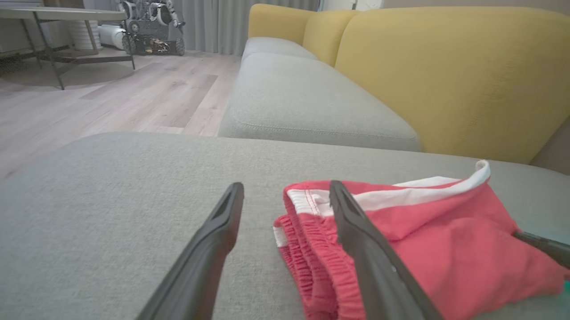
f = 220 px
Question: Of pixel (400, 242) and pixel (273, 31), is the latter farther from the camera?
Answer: Yes.

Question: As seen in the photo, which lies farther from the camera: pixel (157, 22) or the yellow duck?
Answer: No yellow duck visible.

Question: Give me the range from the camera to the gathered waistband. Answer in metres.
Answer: 0.142

